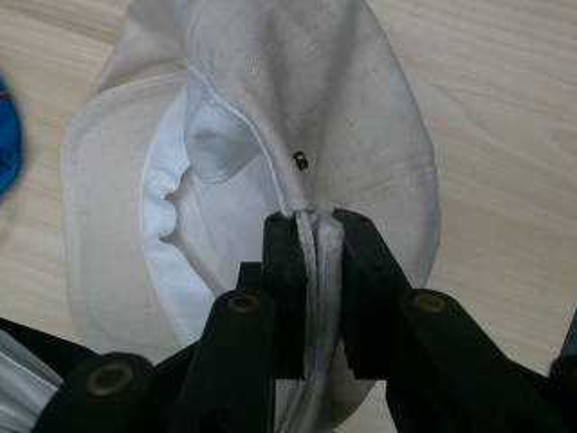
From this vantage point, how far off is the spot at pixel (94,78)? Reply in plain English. The depth of the spot at pixel (94,78) is 27.9 cm.
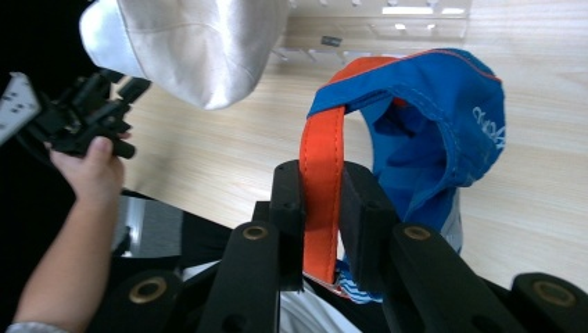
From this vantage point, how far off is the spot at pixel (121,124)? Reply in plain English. The depth of the spot at pixel (121,124) is 36.7 cm.
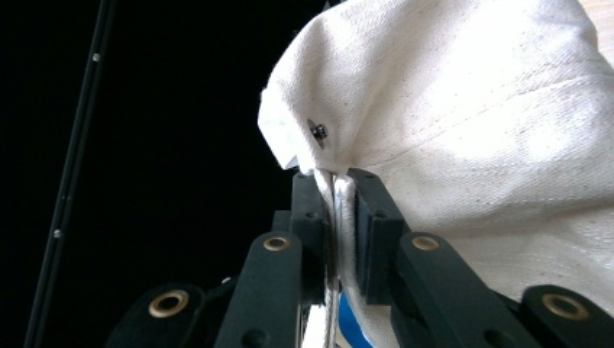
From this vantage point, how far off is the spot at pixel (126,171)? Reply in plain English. The depth of the spot at pixel (126,171) is 102.9 cm.
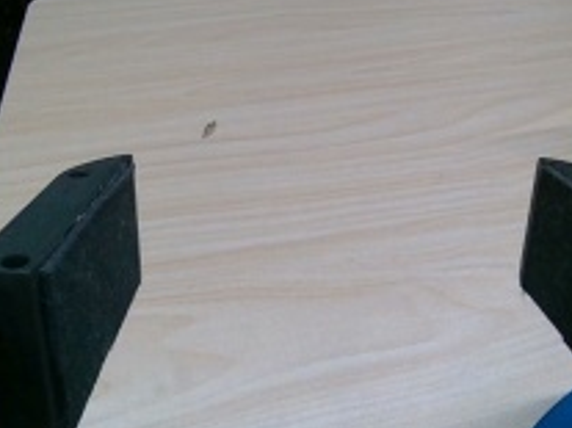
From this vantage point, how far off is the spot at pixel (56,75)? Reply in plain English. The depth of the spot at pixel (56,75) is 36.3 cm.
